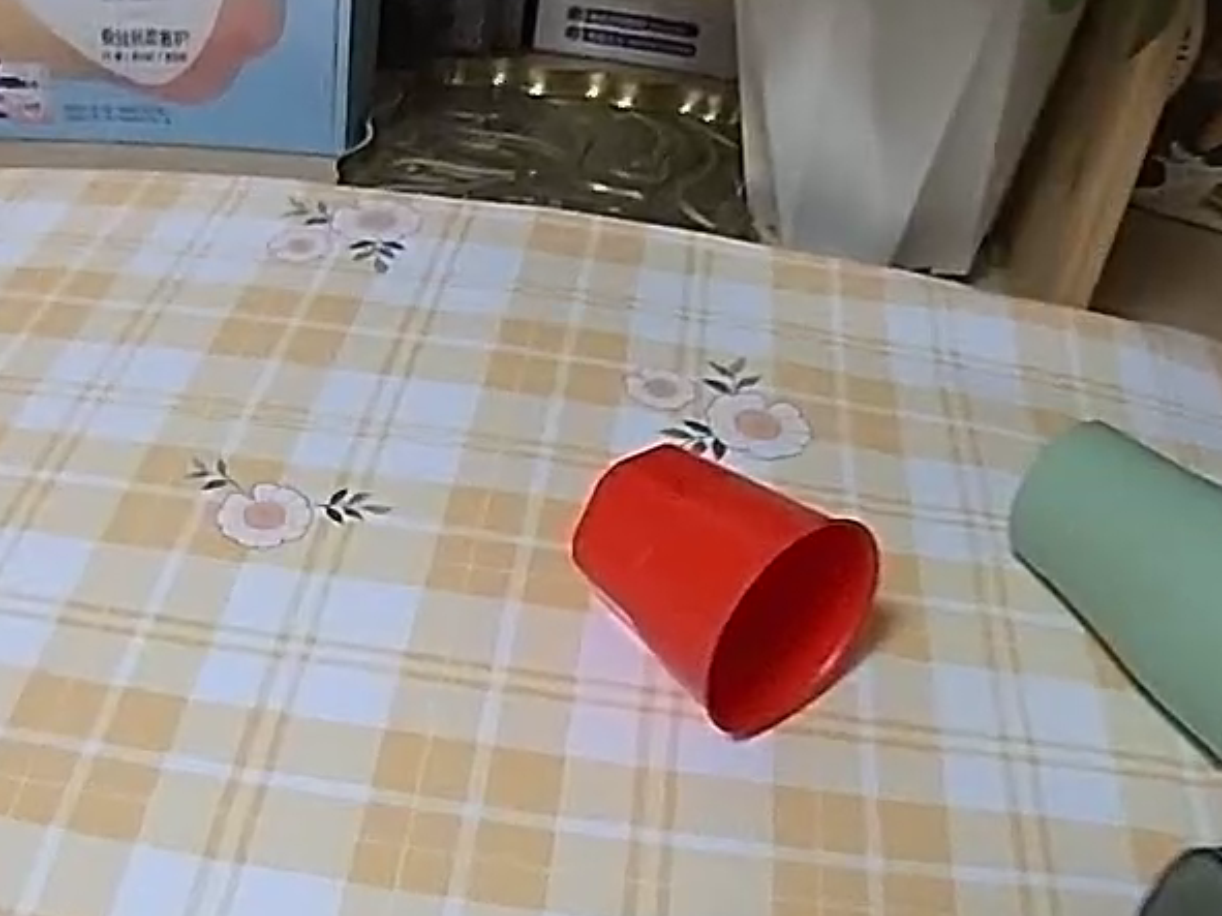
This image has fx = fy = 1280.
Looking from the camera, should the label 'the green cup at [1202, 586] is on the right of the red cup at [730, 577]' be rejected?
no
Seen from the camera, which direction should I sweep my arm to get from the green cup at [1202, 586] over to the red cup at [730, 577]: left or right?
left
